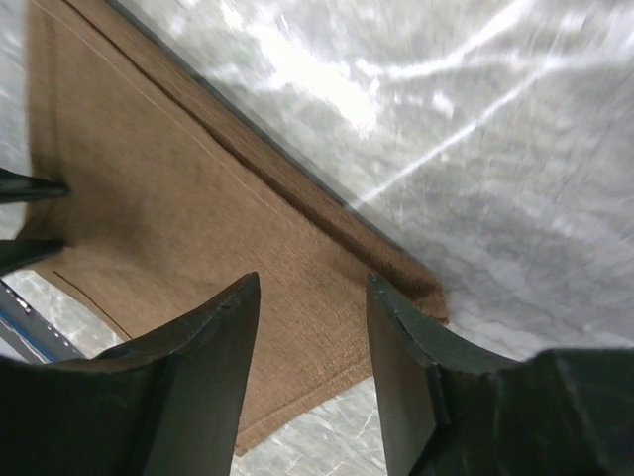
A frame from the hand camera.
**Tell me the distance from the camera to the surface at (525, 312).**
Roughly 0.152 m

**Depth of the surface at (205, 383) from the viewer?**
Roughly 0.086 m

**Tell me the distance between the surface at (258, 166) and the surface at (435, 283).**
Roughly 0.091 m

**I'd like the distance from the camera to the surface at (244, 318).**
Roughly 0.124 m

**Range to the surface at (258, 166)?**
Roughly 0.170 m

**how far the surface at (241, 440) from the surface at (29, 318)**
Roughly 0.279 m

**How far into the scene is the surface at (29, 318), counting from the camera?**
Roughly 0.410 m

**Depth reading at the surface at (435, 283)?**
Roughly 0.162 m

